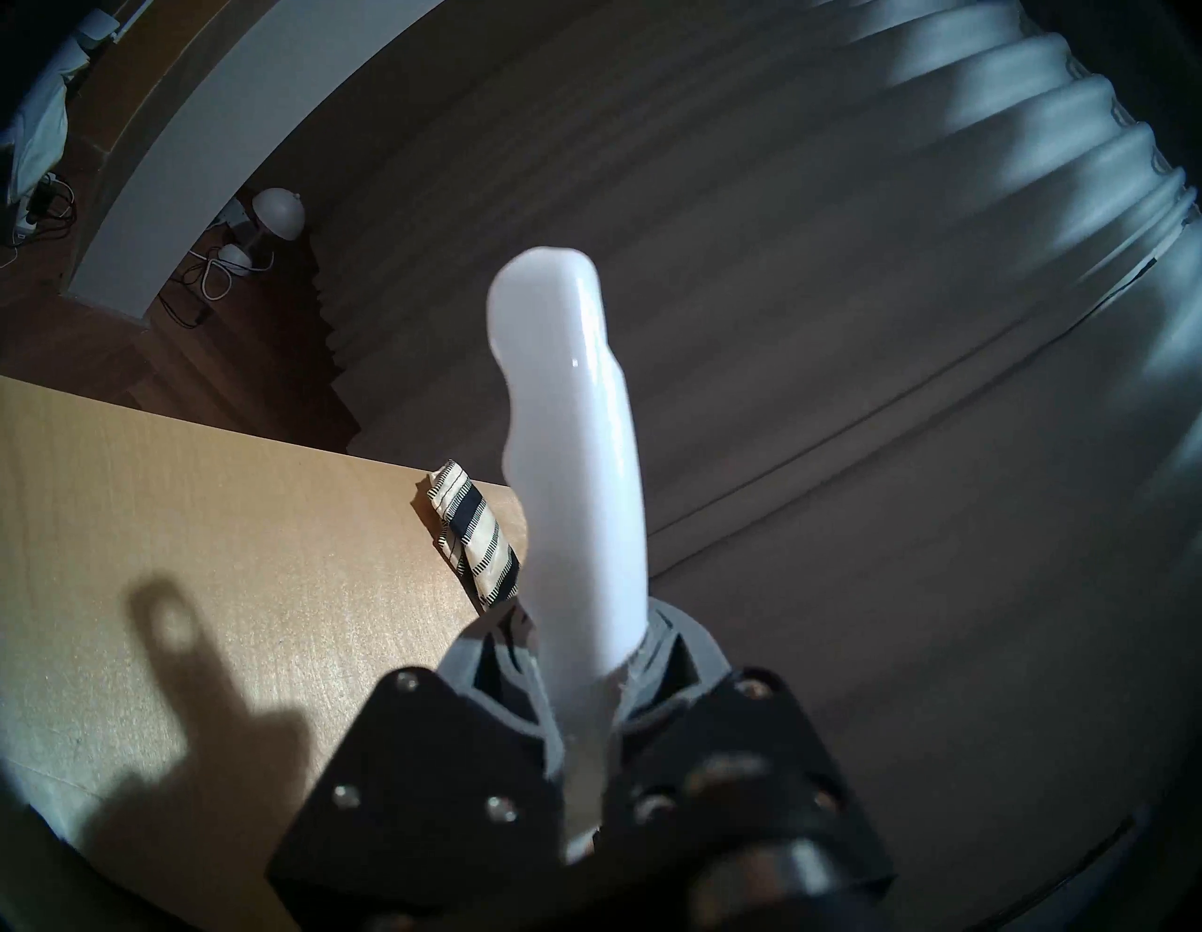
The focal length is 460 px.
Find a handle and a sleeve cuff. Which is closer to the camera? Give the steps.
Handle: at (578, 468), depth ~ 8.6 cm
Sleeve cuff: at (473, 533), depth ~ 29.0 cm
Comparison: 8.6 < 29.0
Closer: handle
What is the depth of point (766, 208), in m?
1.068
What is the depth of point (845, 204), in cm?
100.7
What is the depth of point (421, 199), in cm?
145.3
